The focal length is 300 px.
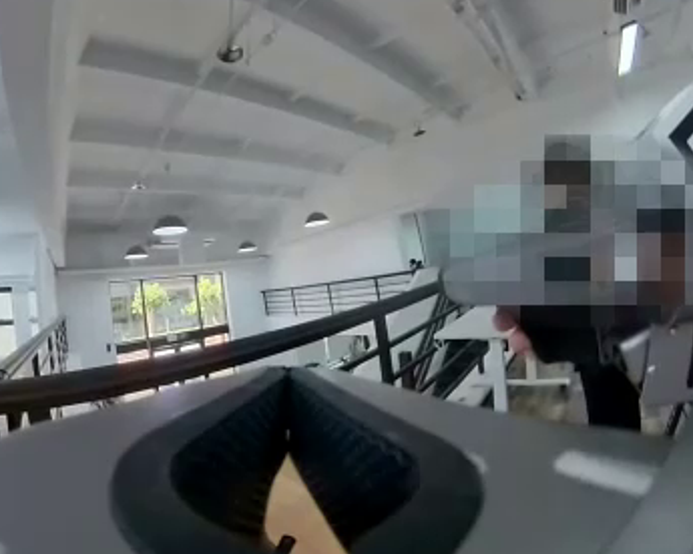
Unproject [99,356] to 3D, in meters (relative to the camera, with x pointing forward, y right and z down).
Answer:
(4.545, -4.525, 1.692)

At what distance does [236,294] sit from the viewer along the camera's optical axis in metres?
5.908

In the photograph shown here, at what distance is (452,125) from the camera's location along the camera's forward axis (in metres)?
4.603

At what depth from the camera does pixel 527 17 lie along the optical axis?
226.7 centimetres

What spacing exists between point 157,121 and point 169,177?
141.0 cm

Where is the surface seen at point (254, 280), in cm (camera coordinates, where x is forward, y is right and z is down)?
(616.2, -192.4, 9.4)

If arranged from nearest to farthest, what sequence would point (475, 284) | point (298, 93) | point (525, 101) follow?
1. point (475, 284)
2. point (298, 93)
3. point (525, 101)

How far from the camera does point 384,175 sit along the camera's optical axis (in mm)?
5342

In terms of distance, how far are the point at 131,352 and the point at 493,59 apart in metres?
7.335

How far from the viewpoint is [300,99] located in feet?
11.416

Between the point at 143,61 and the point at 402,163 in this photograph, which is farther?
the point at 402,163

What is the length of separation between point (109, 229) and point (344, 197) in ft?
15.685

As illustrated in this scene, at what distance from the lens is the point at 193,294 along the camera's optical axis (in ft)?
18.499

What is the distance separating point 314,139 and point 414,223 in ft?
7.844

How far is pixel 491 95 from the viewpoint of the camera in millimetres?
4182

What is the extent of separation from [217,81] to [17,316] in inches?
170.86

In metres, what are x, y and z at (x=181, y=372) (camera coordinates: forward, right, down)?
(0.763, -0.447, 0.283)

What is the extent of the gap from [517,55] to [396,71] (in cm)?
146.3

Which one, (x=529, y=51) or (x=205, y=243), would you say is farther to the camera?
(x=205, y=243)

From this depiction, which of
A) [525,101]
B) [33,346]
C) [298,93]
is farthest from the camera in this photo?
[525,101]

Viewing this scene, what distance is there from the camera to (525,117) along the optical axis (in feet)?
13.116

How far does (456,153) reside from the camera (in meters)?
4.663

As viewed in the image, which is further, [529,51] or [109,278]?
[109,278]
